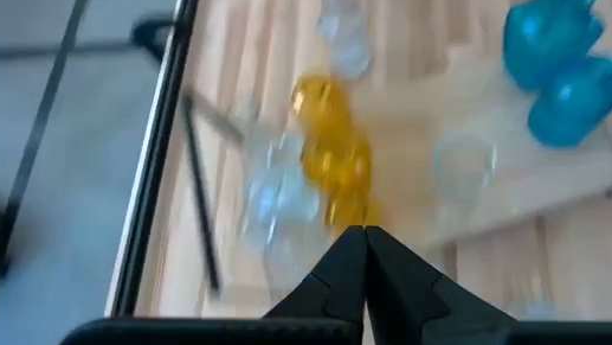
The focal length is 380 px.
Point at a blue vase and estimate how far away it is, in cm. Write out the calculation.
Location: (584, 91)
Opposite edges: (554, 78), (599, 122)
Size in the image = sqrt((599 - 554)^2 + (122 - 78)^2) = 63 px
Real size ≈ 5.9 cm
Depth = focal length * real size / size in the image = 380 * 5.9 / 63 = 35.6 cm
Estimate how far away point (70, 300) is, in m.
1.465
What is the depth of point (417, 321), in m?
0.061
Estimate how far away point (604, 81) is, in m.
0.341
